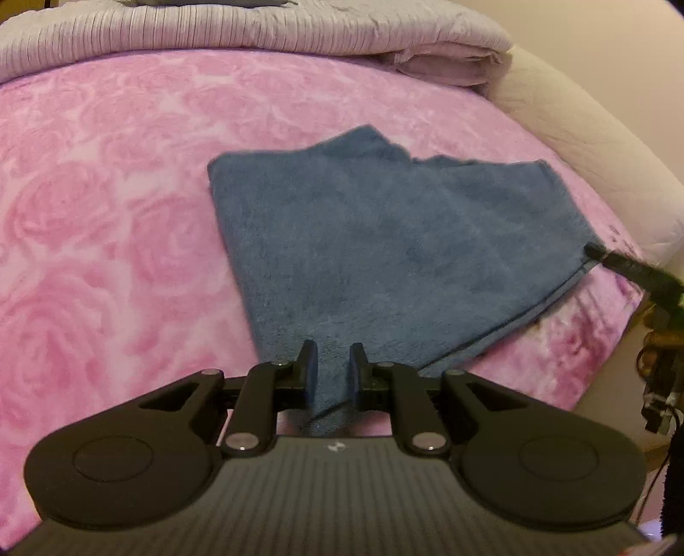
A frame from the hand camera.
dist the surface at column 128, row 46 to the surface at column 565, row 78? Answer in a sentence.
From the surface at column 128, row 46 to the surface at column 565, row 78 it is 122.8 cm.
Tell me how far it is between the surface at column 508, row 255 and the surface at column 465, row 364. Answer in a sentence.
The surface at column 508, row 255 and the surface at column 465, row 364 are 13.9 cm apart.
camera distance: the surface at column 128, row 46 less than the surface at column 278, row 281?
No
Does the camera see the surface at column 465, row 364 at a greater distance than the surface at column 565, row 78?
No
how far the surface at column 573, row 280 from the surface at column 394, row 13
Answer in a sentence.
Going straight from the surface at column 573, row 280 to the surface at column 394, row 13 covers 75.2 cm.
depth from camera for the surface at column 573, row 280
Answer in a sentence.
Seen from the camera, the surface at column 573, row 280 lies at a depth of 29.4 cm.
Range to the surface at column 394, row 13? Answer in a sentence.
The depth of the surface at column 394, row 13 is 59.0 cm.
